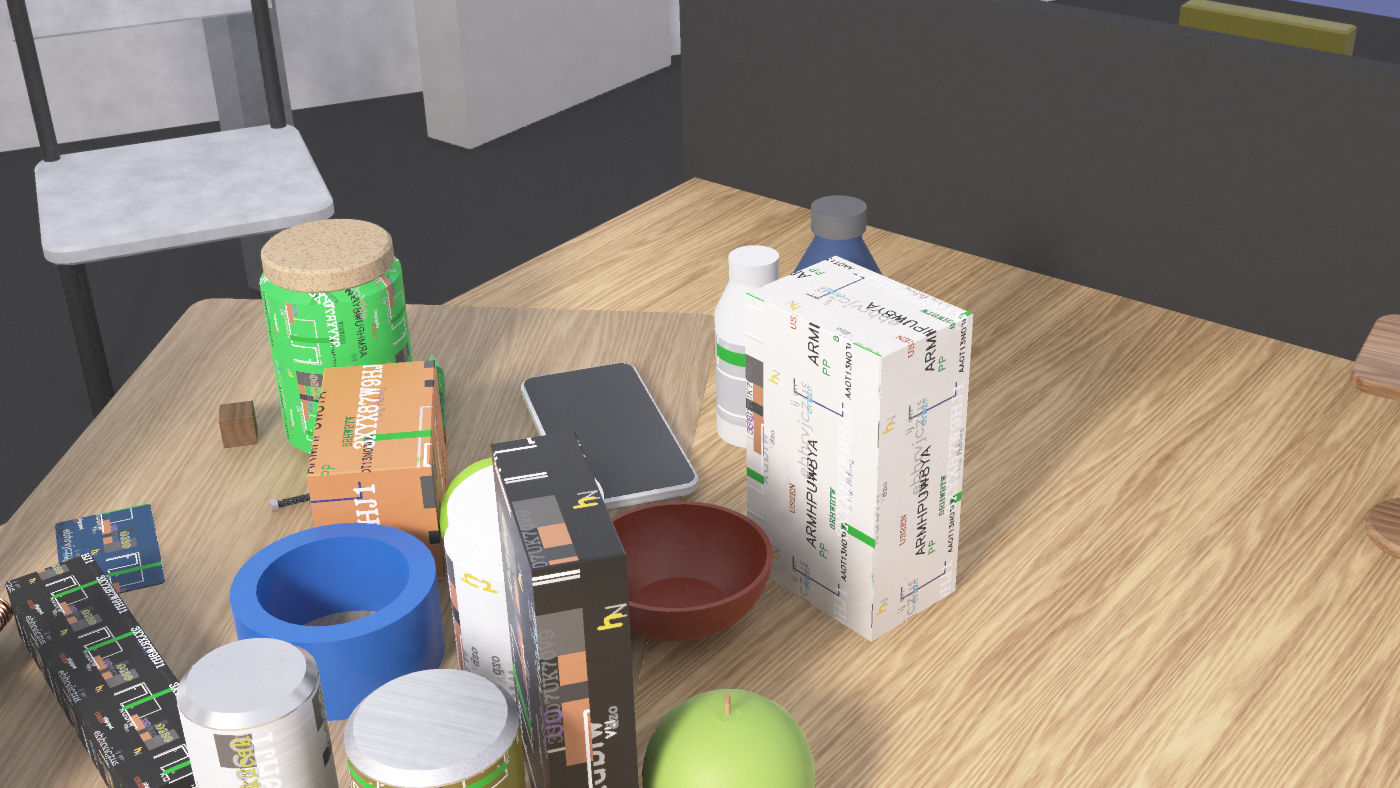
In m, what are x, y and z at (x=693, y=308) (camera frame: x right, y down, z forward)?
(-0.005, -0.062, 1.194)

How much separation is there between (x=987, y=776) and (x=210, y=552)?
1.485 feet

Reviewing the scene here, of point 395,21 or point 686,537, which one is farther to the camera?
point 395,21

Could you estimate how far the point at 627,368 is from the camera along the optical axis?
1.10 meters

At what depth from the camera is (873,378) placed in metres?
0.78

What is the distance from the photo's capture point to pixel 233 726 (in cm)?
61.1

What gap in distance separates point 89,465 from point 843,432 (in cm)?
49.5

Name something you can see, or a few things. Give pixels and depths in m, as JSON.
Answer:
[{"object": "bowl", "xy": [691, 568], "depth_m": 0.902}, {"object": "block", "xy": [238, 424], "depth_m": 1.031}]

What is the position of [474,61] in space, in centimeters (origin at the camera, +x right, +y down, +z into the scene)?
(-54.2, -79.9, 398.6)

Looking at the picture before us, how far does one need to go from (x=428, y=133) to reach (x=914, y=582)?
11.326ft

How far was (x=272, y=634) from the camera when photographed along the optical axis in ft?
2.60

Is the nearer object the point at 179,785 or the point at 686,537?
the point at 179,785

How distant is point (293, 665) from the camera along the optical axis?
636 mm

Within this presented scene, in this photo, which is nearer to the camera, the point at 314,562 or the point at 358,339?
the point at 314,562

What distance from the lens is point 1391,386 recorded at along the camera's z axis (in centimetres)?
85.2

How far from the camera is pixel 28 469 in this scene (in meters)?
2.82

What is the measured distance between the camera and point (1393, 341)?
0.89 metres

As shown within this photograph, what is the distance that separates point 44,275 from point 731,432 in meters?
2.85
